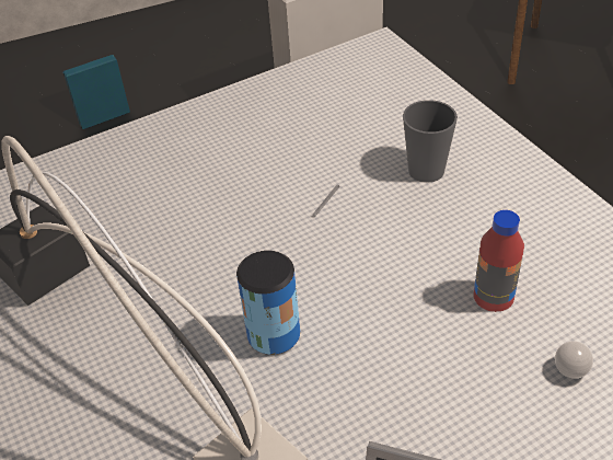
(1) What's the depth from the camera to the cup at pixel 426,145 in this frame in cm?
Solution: About 115.3 cm.
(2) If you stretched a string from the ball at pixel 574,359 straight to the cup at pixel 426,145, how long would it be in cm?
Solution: About 36.9 cm.
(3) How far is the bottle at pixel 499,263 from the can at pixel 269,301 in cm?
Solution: About 27.4 cm.
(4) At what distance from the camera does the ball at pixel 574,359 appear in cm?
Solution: About 93.5 cm.
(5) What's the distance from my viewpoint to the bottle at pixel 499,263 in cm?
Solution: About 97.5 cm.
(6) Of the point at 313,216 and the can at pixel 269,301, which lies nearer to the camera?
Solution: The can at pixel 269,301.
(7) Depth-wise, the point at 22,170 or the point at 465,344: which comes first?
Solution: The point at 465,344.
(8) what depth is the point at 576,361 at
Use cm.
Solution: About 93.4 cm.
